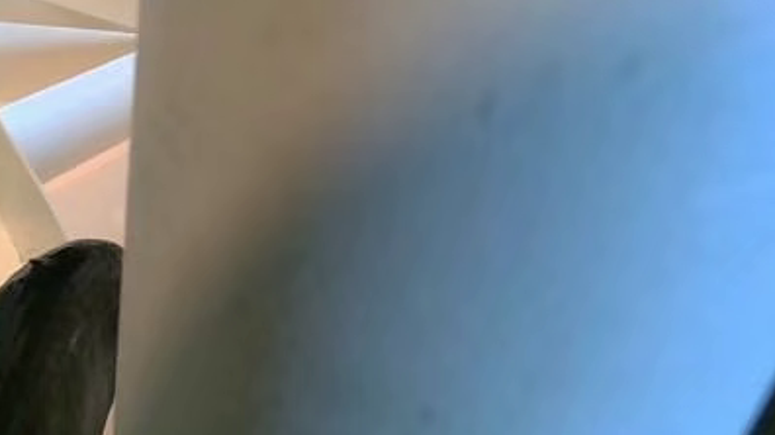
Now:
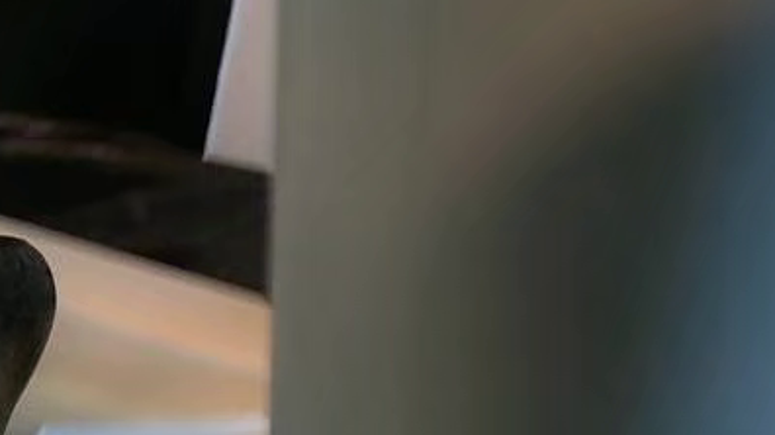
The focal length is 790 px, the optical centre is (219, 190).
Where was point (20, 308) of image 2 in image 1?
on the gripper
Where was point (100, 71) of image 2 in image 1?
out of view
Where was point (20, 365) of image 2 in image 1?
on the gripper
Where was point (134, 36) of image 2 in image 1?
out of view
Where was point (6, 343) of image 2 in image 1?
on the gripper
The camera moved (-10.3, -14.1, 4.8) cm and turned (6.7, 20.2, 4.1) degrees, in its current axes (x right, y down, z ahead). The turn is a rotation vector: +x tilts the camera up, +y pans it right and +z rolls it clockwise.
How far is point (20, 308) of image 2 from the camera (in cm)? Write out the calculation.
Match in image 1: it moves with the camera, so can't triangulate
Estimated depth ~ 8.7 cm
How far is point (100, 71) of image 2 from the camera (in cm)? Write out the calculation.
Match in image 1: out of view, so can't triangulate
Estimated depth ~ 78.5 cm
